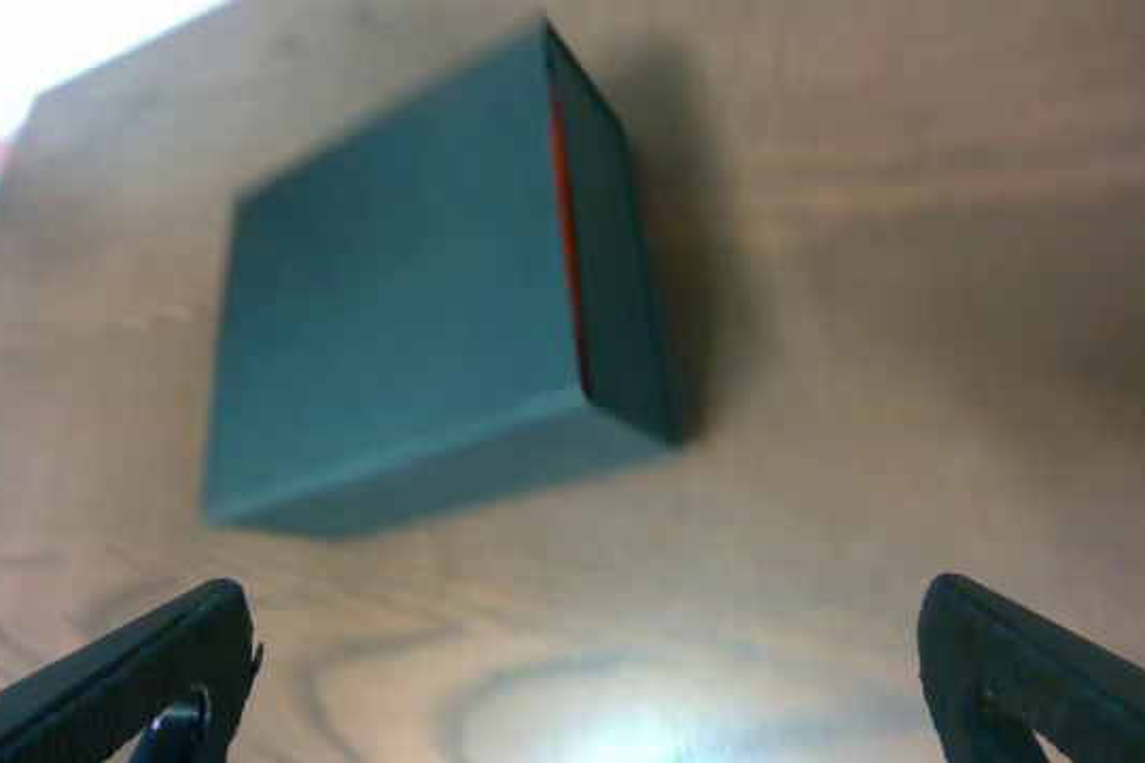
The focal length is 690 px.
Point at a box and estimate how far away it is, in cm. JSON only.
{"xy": [442, 363], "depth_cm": 25.0}
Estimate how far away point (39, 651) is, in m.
0.47
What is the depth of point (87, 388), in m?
0.56
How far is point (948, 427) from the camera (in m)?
0.24
